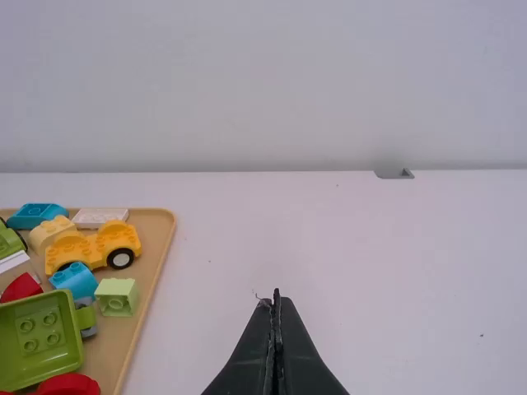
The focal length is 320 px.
[request] In this photo, is the bright blue brick at pixel 77,279 on the left or the right side of the gripper?
[reply] left
[request] The spot occupied by the pale yellow block at pixel 43,234 is where the bright blue brick at pixel 77,279 needs to end up; what move in the camera's left/right, up/down and forward/back directions gets it there? (in centimeters) Positive means right and up and forward.
[reply] -8, 4, 7
[request] Tell me if the fingertips are on the left or right side of the red block at pixel 25,287 as seen in the image.
[reply] right
